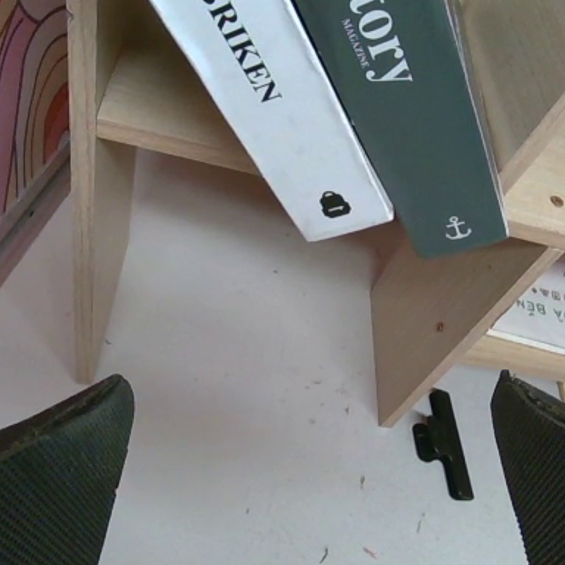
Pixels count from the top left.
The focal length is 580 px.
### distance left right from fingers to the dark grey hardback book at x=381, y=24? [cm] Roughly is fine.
2 cm right.

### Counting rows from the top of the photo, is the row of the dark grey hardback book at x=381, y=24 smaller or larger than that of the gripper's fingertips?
The row number is smaller for the dark grey hardback book at x=381, y=24.

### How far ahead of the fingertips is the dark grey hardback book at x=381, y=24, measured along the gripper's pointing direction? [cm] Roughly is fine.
It's 9 cm.

